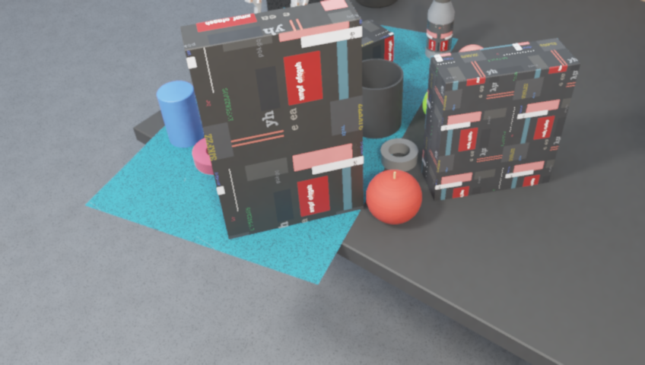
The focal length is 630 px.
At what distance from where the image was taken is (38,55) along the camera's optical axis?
8.530 ft

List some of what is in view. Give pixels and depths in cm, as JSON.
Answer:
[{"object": "mug", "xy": [381, 100], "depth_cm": 92.6}, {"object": "box", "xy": [281, 112], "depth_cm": 72.1}]

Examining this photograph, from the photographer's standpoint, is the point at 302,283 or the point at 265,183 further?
the point at 302,283

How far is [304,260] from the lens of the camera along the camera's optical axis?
0.80m

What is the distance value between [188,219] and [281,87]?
0.27 m

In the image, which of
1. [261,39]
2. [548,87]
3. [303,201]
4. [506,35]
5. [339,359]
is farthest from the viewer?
[339,359]

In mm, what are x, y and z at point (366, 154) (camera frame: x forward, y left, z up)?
(948, -67, 42)

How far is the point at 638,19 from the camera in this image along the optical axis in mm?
1196

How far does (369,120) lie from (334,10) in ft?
0.96

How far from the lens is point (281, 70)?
683mm

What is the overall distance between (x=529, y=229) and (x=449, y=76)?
9.30 inches

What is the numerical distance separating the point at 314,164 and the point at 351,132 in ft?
0.21

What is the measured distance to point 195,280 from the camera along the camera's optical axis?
66.53 inches

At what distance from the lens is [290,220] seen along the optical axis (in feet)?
2.76

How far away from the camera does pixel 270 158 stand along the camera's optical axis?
2.498 ft

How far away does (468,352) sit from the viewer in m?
1.49

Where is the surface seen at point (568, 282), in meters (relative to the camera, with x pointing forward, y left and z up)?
(0.757, -0.298, -0.121)
